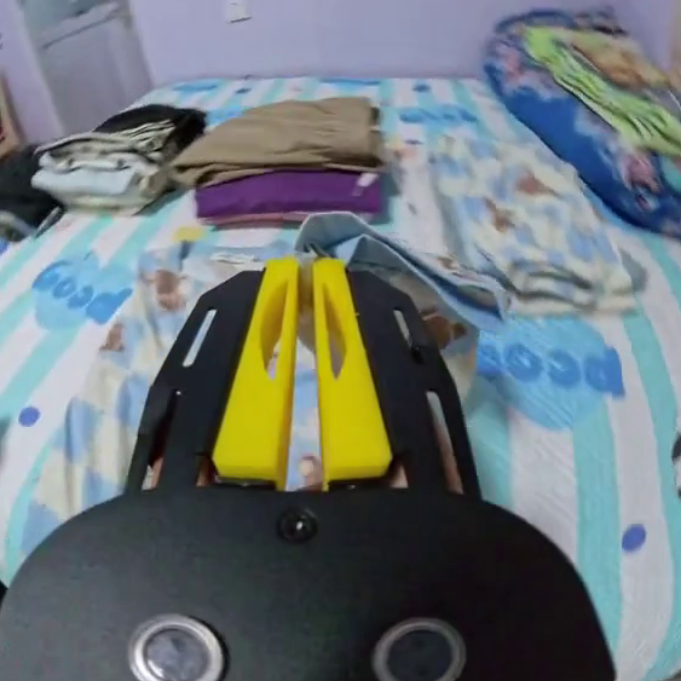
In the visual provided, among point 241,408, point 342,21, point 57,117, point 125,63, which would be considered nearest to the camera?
point 241,408

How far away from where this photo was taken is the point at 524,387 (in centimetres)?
36.4

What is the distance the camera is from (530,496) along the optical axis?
0.965 feet

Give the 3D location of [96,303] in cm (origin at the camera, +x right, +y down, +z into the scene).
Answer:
(-37.1, -4.1, 43.6)

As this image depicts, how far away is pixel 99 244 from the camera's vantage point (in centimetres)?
51.3

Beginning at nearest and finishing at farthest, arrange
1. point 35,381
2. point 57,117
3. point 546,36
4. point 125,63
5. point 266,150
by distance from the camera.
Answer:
point 35,381 < point 266,150 < point 546,36 < point 125,63 < point 57,117

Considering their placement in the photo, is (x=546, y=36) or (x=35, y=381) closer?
(x=35, y=381)

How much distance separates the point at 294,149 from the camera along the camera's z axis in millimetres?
466

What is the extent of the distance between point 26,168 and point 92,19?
1.218m

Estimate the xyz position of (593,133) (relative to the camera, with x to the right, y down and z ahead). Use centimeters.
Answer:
(54.1, -38.4, 50.9)

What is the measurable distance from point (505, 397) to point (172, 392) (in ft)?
1.195

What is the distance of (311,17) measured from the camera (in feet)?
2.895

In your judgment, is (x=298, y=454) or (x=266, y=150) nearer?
(x=298, y=454)

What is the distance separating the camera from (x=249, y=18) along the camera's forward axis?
2.928 ft

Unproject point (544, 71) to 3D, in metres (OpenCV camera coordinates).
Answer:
(0.609, -0.701, 0.663)

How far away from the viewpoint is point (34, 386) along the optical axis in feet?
1.118

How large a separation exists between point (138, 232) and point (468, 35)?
1298 mm

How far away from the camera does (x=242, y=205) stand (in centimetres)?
48.5

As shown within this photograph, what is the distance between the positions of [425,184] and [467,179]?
0.109 m

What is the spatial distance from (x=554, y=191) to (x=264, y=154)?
1.591 feet

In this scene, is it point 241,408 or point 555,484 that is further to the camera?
point 555,484

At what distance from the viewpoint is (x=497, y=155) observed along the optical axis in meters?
0.518

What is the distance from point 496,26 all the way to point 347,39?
0.579 meters
